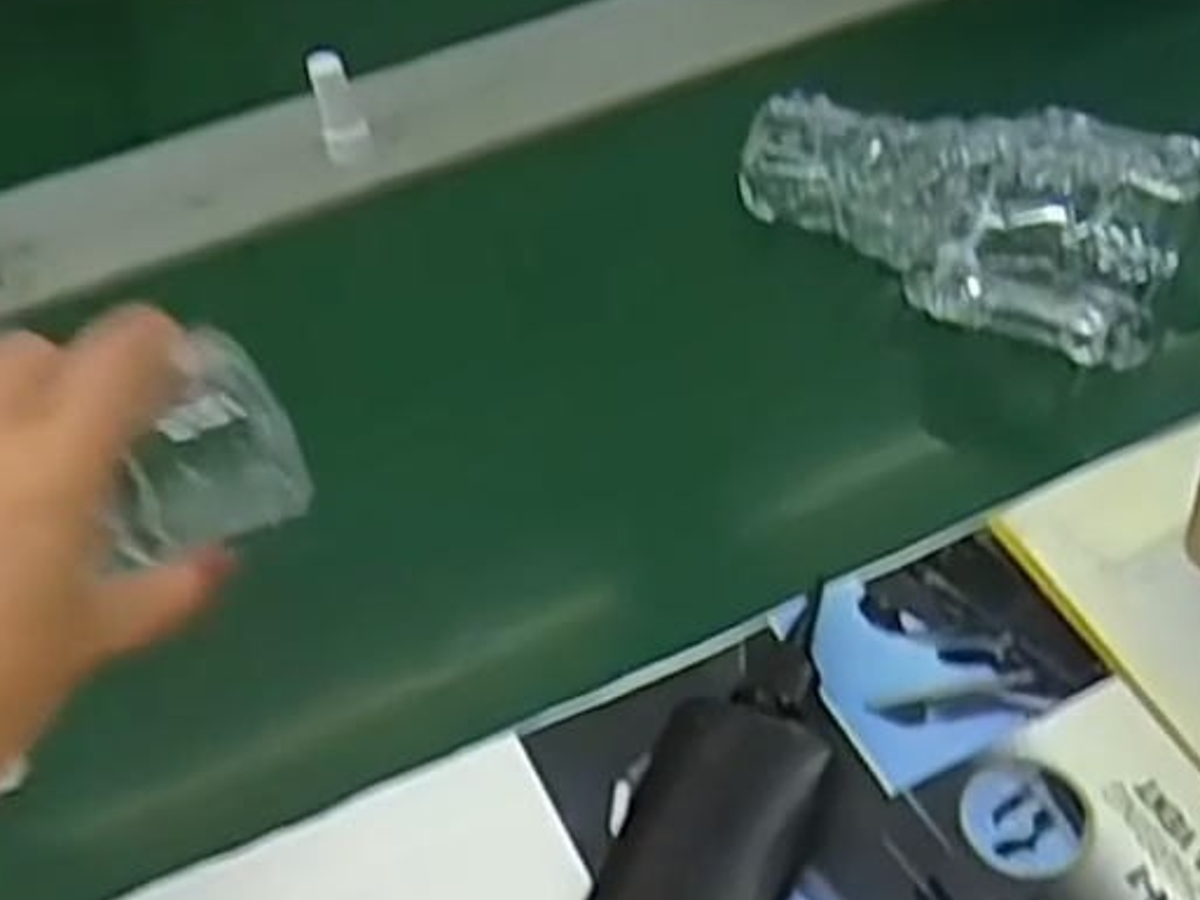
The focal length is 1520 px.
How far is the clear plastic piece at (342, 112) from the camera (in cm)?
68.0
